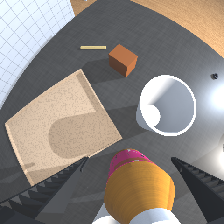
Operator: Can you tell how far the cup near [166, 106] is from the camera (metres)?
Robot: approx. 0.195 m
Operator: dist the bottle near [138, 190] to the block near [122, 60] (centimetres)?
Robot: approx. 18.5 cm
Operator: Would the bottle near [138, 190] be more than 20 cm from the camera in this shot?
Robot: no
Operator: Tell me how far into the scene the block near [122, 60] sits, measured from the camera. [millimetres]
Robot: approx. 202 mm
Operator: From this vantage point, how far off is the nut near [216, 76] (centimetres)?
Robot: approx. 23.6 cm
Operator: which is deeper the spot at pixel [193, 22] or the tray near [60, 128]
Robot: the spot at pixel [193, 22]
